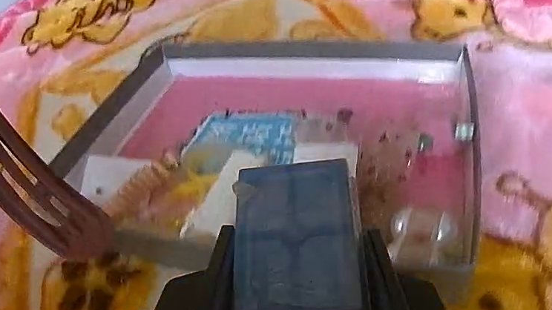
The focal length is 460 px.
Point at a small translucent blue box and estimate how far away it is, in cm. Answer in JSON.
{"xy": [294, 243], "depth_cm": 10.5}
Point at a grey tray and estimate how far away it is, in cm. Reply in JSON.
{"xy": [470, 116], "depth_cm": 31.3}
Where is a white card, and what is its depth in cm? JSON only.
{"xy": [107, 182], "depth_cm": 32.8}
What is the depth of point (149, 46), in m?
0.53
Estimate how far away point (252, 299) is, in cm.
9.9
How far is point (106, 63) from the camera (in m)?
0.52
